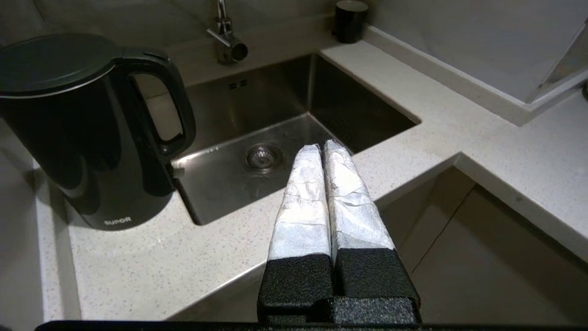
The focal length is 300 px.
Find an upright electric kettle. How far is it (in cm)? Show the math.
Pixel: (87, 128)
Edges: (38, 163), (169, 58)
Span in pixels = √((169 - 38)² + (163 - 58)²) = 168 px
True span ≈ 18.4 cm
Depth = focal length · true span / span in pixels = 300 · 18.4 / 168 = 32.9 cm
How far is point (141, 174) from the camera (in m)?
0.390
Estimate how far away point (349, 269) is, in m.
0.078
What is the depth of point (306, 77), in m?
0.855
